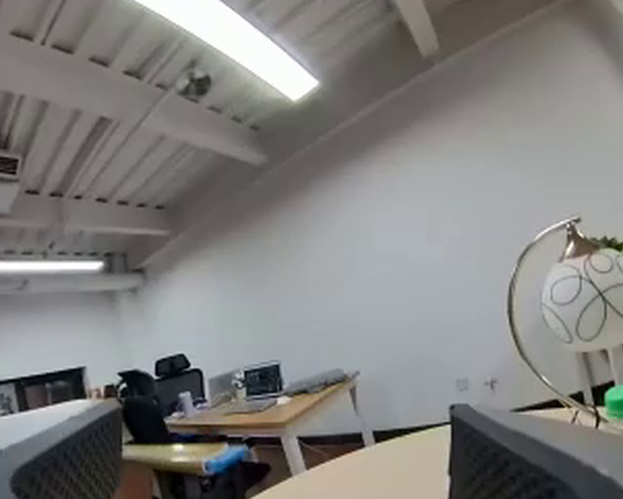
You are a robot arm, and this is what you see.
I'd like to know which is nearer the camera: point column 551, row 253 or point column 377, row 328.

point column 551, row 253

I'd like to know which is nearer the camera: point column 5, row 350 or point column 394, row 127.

point column 394, row 127

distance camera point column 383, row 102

around 2.40m

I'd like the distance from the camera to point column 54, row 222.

around 2.54m

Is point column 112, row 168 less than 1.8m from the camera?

no

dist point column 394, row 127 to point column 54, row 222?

around 3.32m

